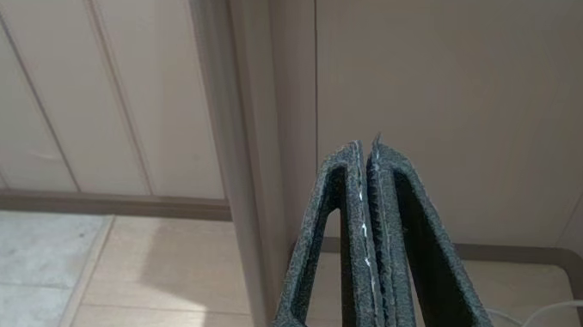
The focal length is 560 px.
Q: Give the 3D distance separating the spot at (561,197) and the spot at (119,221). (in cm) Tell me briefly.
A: Somewhere around 76.4 centimetres.
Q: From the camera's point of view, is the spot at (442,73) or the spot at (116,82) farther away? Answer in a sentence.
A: My answer is the spot at (116,82).
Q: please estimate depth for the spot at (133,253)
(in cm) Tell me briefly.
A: Around 100.1 centimetres.
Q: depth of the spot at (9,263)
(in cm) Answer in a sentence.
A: The spot at (9,263) sits about 100.3 centimetres away.
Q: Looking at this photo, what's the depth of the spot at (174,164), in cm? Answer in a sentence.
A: The spot at (174,164) sits about 94.8 centimetres away.
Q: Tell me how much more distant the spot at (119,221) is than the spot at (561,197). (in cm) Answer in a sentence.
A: My estimate is 23.2 centimetres.
